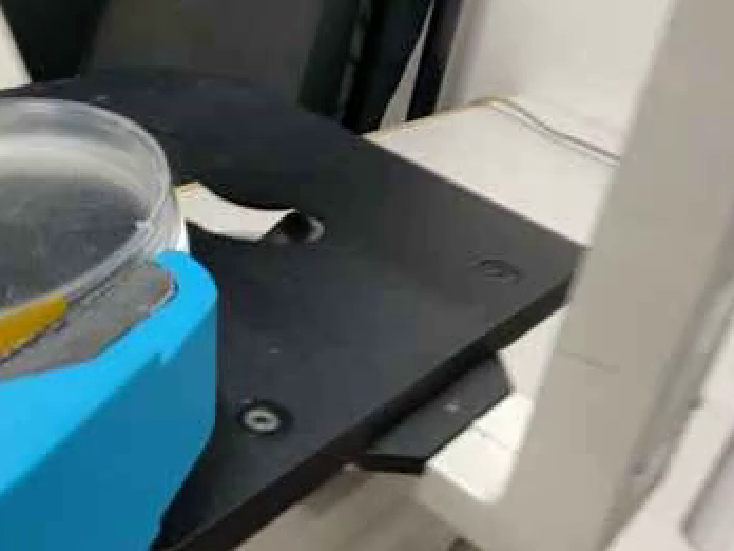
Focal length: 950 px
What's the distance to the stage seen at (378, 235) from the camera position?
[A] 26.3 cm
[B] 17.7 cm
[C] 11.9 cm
A
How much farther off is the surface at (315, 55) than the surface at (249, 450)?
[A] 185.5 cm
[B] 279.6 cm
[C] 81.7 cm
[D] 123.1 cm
C
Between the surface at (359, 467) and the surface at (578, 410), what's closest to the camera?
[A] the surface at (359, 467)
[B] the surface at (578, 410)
B
